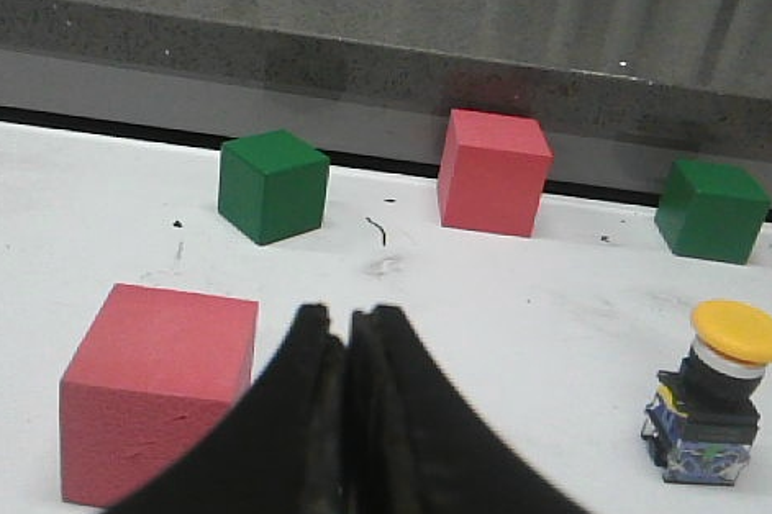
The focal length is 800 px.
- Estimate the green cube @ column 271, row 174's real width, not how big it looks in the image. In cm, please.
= 6.3
